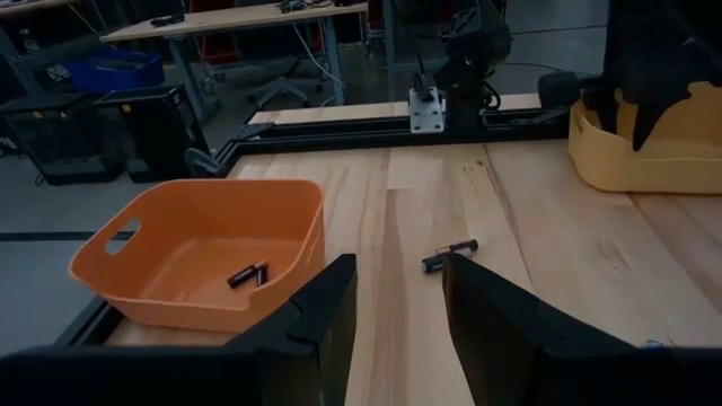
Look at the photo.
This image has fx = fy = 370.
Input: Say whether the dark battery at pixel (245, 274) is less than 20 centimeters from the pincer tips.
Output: No.
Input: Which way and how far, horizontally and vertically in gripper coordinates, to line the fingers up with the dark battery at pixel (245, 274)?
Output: 13.0 centimeters to the left, then 13.4 centimeters down.
